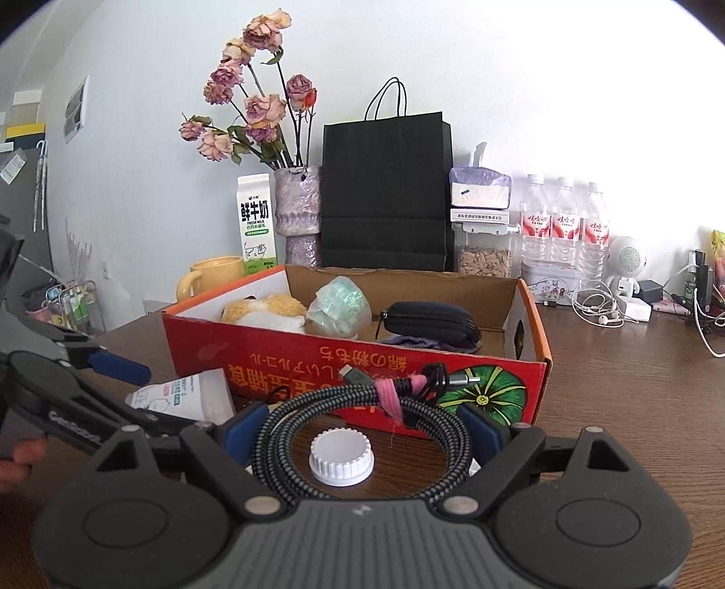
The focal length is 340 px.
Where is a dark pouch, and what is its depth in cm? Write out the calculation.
Pixel: (442, 321)
Opposite edges: (385, 310), (480, 331)
Apparent size = sqrt((480 - 385)^2 + (331 - 310)^2) = 97 px
Real size ≈ 7.4 cm
Distance from the camera = focal length * real size / apparent size = 340 * 7.4 / 97 = 25.9 cm
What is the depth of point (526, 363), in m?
0.178
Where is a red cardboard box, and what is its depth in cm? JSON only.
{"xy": [512, 363], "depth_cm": 18.0}
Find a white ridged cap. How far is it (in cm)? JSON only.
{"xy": [340, 455], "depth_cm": 19.2}
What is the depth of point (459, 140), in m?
0.592
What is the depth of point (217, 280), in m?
0.499
